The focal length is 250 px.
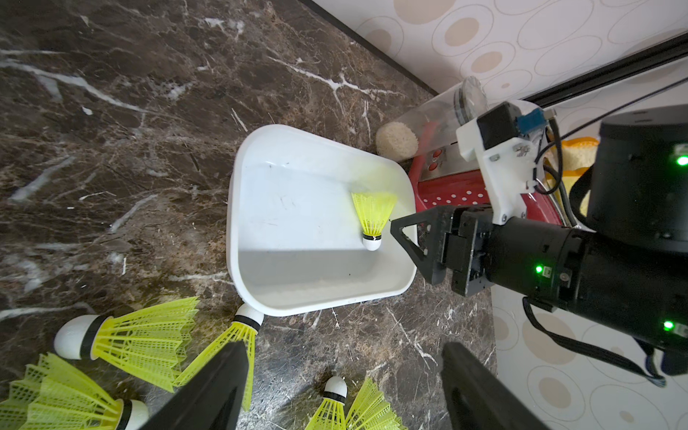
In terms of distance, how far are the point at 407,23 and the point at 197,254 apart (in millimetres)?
483

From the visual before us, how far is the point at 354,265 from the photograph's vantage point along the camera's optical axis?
1.142 ft

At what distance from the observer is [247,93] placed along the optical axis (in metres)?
0.28

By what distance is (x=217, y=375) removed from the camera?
7.5 cm

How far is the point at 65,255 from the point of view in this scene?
179 millimetres

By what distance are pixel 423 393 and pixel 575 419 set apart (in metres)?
0.42

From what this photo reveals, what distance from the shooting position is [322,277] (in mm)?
312

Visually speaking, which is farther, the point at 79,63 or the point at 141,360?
the point at 79,63

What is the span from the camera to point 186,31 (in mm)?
246

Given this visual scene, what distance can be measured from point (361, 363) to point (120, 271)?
0.29 metres

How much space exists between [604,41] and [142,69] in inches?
29.84

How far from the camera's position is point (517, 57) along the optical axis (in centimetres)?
51.4

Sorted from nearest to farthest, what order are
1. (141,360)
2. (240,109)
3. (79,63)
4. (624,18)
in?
(141,360), (79,63), (240,109), (624,18)

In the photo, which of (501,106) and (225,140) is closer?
(501,106)

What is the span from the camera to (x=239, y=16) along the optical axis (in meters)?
0.28

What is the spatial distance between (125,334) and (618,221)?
0.31 m

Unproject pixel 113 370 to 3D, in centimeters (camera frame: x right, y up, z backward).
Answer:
(-17.8, -11.2, -18.9)

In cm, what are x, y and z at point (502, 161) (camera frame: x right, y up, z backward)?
(13.5, 4.3, -20.9)

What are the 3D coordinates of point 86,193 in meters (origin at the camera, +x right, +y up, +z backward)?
(-0.199, 0.016, -0.189)

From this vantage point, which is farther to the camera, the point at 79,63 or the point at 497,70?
the point at 497,70

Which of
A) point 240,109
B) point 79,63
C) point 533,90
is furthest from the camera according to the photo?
point 533,90

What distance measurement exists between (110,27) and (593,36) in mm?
742

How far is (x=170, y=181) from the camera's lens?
22.4 centimetres
